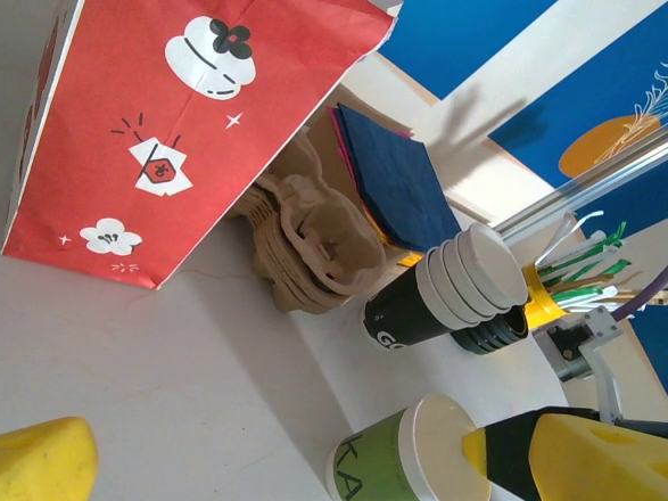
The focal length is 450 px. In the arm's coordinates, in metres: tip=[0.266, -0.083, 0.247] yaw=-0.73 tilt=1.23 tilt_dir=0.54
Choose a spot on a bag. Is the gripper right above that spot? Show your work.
Bag: pixel (168, 126)
Where the gripper would land: below the image
Gap right in the image ≈ -0.032 m
Gap up in the image ≈ 0.167 m
Image right, in the arm's axes = (cos(yaw), sin(yaw)) = (cos(-0.73), sin(-0.73)) = (0.745, -0.667)
Image up, in the arm's axes = (-sin(yaw), cos(yaw)) = (0.667, 0.745)
Move = gap right · image right + gap up · image up = -0.032 · (0.745, -0.667) + 0.167 · (0.667, 0.745) = (0.088, 0.146) m
Goal = tip + move = (0.266, -0.083) + (0.088, 0.146) = (0.354, 0.063) m
Distance to move = √(0.088² + 0.146²) = 0.170 m
Lined up (within 0.02 m)? 0.170 ≥ 0.02, so no
